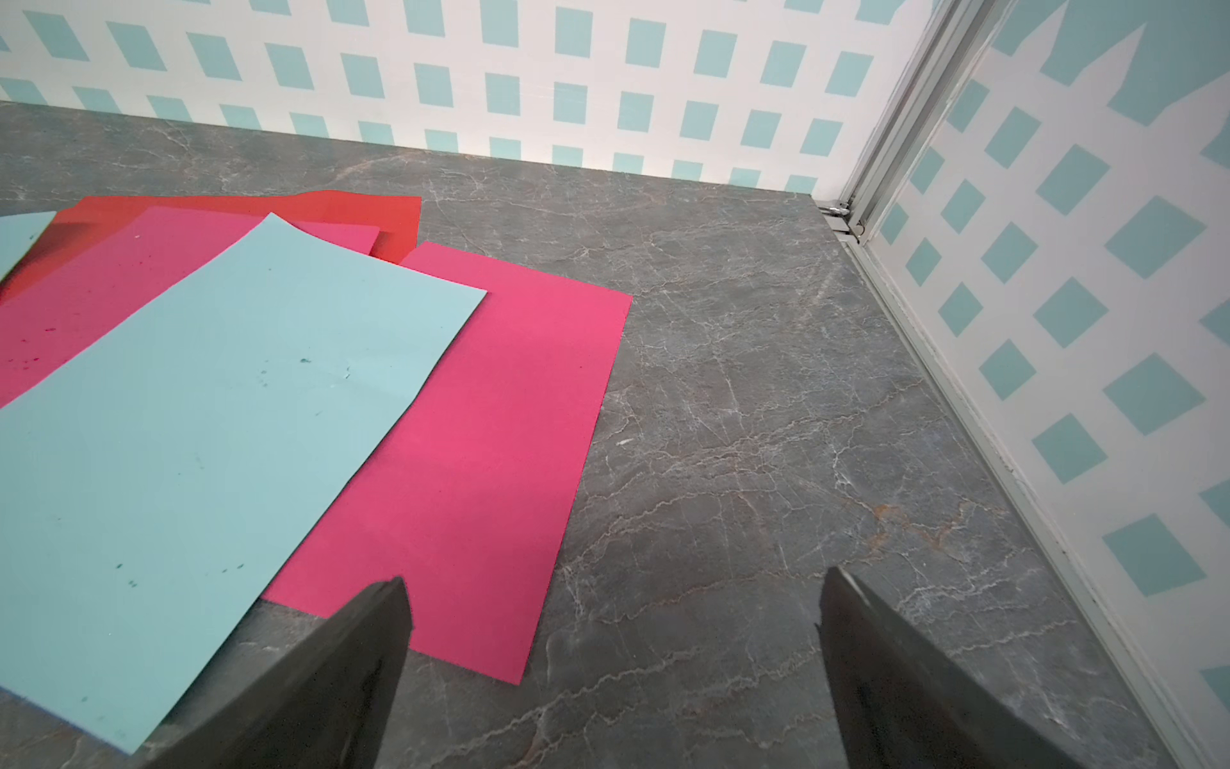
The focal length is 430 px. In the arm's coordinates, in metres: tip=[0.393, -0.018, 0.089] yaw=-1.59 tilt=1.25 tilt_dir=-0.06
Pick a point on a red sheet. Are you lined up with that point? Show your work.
Red sheet: at (450, 514)
Spot straight below the gripper: (581, 696)
Error right in the image ≈ -0.058 m
Error up in the image ≈ 0.058 m
Image right, in the arm's axes = (cos(yaw), sin(yaw)) = (cos(-1.59), sin(-1.59)) = (-0.019, -1.000)
Image up, in the arm's axes = (-sin(yaw), cos(yaw)) = (1.000, -0.019)
Move = error right × image right + error up × image up = -0.058 × (-0.019, -1.000) + 0.058 × (1.000, -0.019) = (0.059, 0.057) m
Goal = tip + move = (0.393, -0.018) + (0.059, 0.057) = (0.452, 0.039) m
Length of the move = √(0.059² + 0.057²) = 0.082 m
Lined up (within 0.02 m)? 0.082 ≥ 0.02, so no
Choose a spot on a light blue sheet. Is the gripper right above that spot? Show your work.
Light blue sheet: at (181, 452)
Spot straight below the gripper: (581, 696)
Error right in the image ≈ -0.175 m
Error up in the image ≈ 0.075 m
Image right, in the arm's axes = (cos(yaw), sin(yaw)) = (cos(-1.59), sin(-1.59)) = (-0.019, -1.000)
Image up, in the arm's axes = (-sin(yaw), cos(yaw)) = (1.000, -0.019)
Move = error right × image right + error up × image up = -0.175 × (-0.019, -1.000) + 0.075 × (1.000, -0.019) = (0.078, 0.174) m
Goal = tip + move = (0.393, -0.018) + (0.078, 0.174) = (0.471, 0.156) m
Length of the move = √(0.078² + 0.174²) = 0.191 m
Lined up (within 0.02 m)? 0.191 ≥ 0.02, so no
